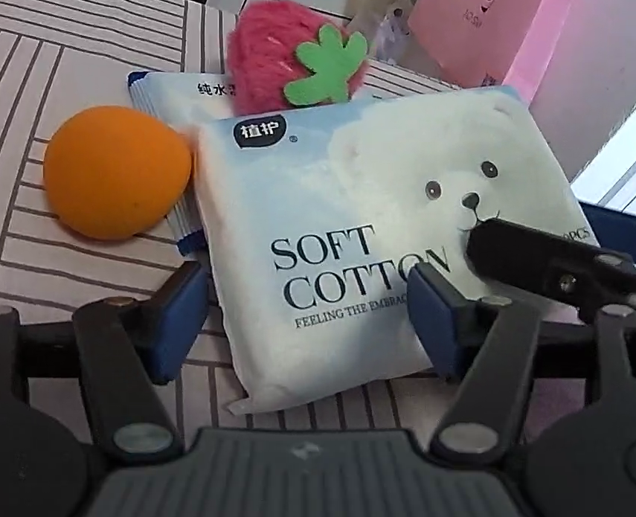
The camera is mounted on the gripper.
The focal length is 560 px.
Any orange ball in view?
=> yes
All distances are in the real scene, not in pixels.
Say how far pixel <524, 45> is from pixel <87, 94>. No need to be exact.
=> ~0.70 meters
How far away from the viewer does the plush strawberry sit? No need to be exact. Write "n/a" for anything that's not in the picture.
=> ~0.20 meters
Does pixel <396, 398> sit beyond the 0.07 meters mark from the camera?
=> yes
